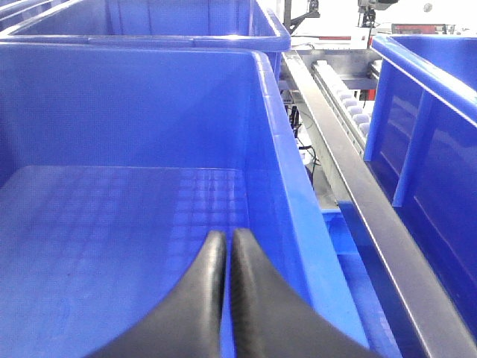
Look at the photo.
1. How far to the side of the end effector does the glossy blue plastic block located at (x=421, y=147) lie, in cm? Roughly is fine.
20 cm right
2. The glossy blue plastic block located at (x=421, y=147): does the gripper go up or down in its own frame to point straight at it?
Down
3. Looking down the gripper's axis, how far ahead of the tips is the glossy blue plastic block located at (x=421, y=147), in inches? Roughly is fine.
About 10 in
